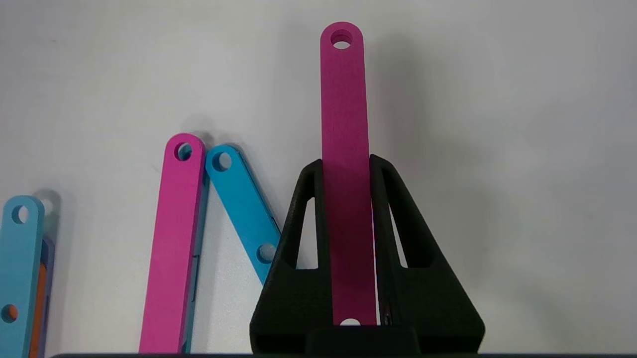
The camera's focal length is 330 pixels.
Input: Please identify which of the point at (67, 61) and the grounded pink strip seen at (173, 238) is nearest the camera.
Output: The grounded pink strip seen at (173, 238)
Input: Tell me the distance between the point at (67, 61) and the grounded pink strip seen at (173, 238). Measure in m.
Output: 0.123 meters
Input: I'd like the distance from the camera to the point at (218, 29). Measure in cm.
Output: 17.5 centimeters
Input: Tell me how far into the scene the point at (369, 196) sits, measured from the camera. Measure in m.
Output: 0.122 meters
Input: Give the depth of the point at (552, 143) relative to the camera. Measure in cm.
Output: 15.4 centimeters
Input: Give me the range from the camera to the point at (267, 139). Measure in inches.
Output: 6.6 inches
